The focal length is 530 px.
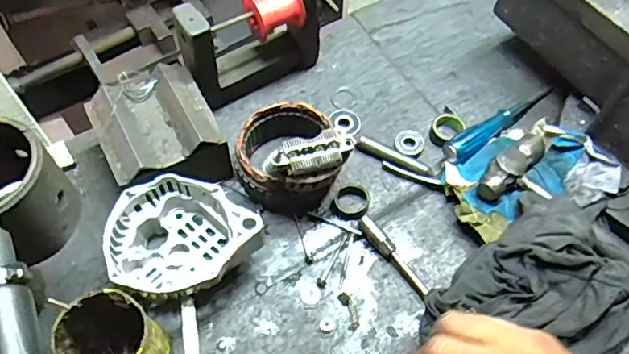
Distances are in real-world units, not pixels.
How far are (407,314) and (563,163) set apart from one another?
0.25m

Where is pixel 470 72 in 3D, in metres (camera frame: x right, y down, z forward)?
(0.213, -0.142, 0.738)

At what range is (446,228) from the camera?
0.61 metres

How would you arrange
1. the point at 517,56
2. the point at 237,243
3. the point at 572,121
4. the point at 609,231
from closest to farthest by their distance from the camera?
the point at 237,243
the point at 609,231
the point at 572,121
the point at 517,56

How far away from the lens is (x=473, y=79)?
2.393ft

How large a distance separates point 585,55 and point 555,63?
1.75 inches

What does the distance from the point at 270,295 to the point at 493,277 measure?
22.8 centimetres

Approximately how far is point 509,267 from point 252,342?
268 mm

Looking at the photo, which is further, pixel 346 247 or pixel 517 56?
pixel 517 56

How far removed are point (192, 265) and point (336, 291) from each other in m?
0.15

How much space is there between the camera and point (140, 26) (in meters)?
0.91

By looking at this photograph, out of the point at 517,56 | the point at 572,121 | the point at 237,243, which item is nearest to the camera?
the point at 237,243

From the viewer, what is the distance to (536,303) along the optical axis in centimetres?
52.0

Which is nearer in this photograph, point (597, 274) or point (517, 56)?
point (597, 274)

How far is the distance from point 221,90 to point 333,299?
28.8cm

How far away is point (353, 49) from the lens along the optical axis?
2.436 feet

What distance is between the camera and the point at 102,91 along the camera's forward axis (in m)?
0.57

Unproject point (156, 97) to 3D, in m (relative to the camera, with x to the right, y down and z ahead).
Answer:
(-0.173, -0.087, 0.590)

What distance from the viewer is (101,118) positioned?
0.57 meters

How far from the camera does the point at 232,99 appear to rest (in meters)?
0.68

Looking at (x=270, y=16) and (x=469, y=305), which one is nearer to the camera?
(x=469, y=305)

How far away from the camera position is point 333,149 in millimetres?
531

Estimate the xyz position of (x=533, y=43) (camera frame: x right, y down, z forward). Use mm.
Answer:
(269, -162, 667)
